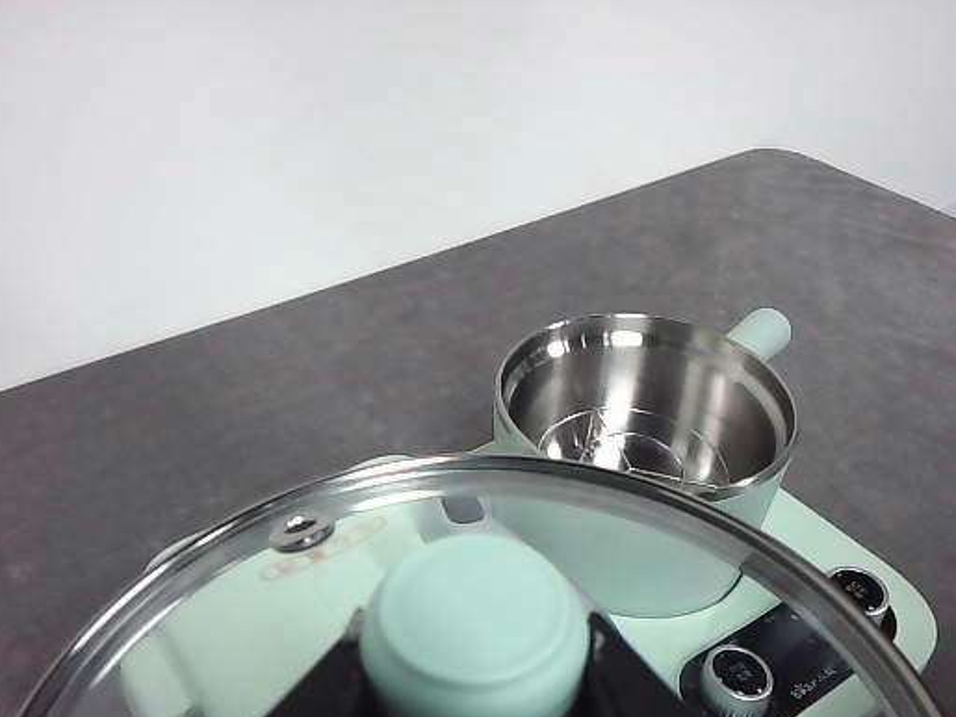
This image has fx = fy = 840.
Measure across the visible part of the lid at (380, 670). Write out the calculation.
Real span ≈ 15.3 cm
Endpoints: (52, 670), (916, 670)
Span in the image = 916 - 52 = 864 px
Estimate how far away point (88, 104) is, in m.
0.596
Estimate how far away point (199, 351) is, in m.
0.713
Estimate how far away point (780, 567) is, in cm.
16.8
